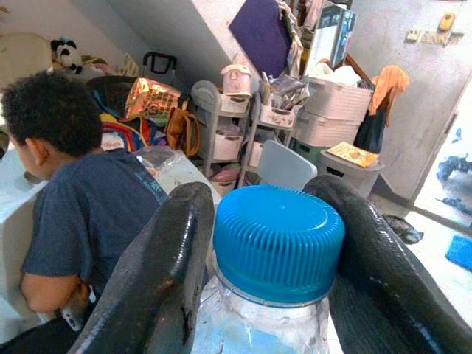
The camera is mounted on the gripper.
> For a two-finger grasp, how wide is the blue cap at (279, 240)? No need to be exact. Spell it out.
thirty millimetres
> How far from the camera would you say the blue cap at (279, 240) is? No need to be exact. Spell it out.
sixty-six millimetres
